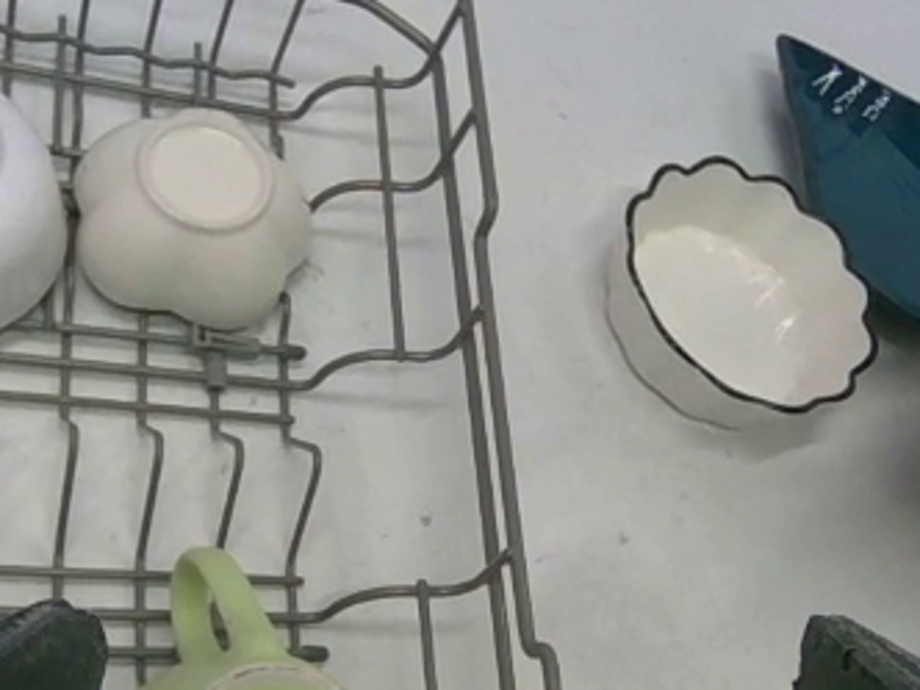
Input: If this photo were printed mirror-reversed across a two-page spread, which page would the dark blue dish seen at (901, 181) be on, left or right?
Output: left
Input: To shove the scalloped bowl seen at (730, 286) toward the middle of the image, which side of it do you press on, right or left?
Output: right
